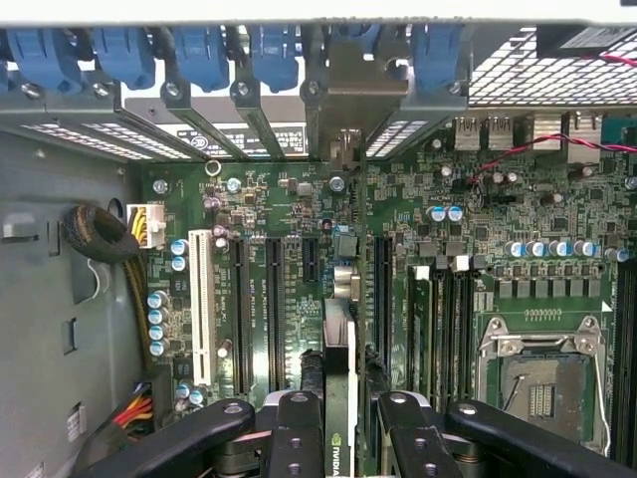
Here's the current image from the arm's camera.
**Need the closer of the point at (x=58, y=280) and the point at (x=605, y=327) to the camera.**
the point at (x=58, y=280)

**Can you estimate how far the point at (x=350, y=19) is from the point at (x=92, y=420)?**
about 20.1 cm

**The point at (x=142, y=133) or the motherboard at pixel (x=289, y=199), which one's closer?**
the point at (x=142, y=133)

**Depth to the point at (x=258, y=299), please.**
about 22.6 cm

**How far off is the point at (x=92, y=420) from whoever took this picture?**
about 18.3 cm

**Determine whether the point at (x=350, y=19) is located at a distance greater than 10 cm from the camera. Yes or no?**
no

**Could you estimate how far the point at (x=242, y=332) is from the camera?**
about 22.6 cm

